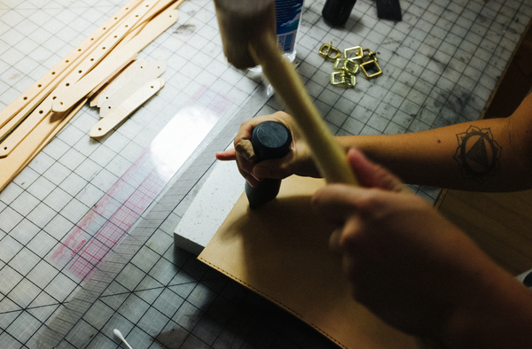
Camera distance of the black object seen at (266,150) in cm? 39
In terms of distance from the camera, by what margin does the spot at (23,188) exceed the spot at (282,228) in cm? 9
Distance of the spot at (518,157) from the lens in cm? 48
